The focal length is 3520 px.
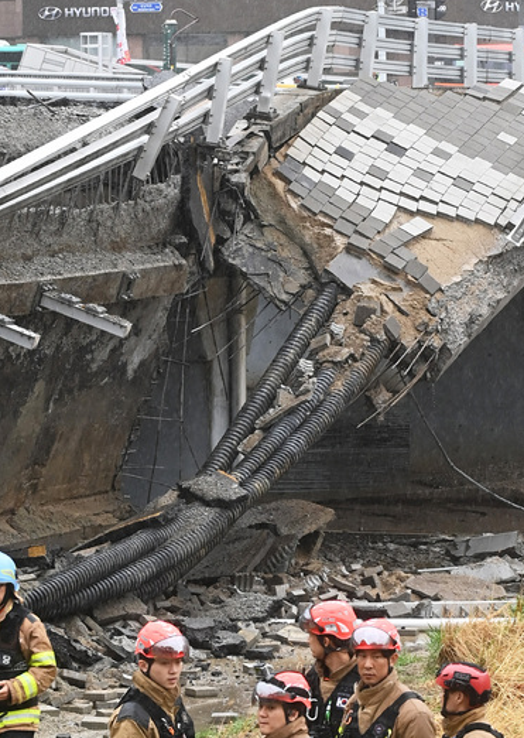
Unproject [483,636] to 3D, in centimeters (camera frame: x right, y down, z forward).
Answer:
(157, 190, 2492)

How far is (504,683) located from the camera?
892 inches

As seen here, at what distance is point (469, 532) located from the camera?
142 ft

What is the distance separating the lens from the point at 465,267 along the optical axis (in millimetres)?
36344

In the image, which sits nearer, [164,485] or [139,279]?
[139,279]

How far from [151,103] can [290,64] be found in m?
5.97

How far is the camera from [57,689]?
85.4 feet

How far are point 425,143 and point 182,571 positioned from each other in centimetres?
913

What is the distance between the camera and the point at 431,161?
126 ft

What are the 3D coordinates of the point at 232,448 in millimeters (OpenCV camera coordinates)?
(-279, 751, 33139)

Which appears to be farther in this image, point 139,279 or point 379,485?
point 379,485

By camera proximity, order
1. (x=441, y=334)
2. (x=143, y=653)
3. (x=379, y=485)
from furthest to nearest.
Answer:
1. (x=379, y=485)
2. (x=441, y=334)
3. (x=143, y=653)

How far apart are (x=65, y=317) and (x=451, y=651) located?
341 inches

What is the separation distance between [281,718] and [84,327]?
1978 cm

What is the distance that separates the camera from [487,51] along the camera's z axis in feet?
149

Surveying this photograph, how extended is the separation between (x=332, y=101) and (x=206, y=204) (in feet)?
13.6

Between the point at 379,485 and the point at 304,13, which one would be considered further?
the point at 379,485

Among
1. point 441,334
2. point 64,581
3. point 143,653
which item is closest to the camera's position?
point 143,653

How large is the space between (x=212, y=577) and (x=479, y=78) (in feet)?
37.5

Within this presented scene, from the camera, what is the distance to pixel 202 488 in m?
32.0

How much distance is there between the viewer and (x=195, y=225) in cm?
3562

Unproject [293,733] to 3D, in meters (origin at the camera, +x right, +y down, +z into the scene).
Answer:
(0.12, 1.40, 13.58)

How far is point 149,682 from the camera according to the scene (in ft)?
46.0
